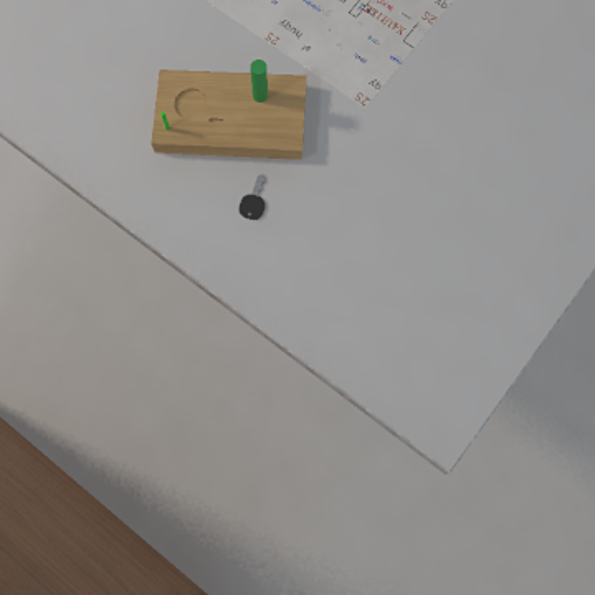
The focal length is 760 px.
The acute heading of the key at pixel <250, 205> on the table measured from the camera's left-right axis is 73°.
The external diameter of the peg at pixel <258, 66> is 1.5 centimetres.
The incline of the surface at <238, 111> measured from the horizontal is 0°.
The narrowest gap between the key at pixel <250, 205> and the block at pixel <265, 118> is 1.9 centimetres.
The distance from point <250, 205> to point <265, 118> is 8.9 centimetres.
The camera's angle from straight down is 14°.
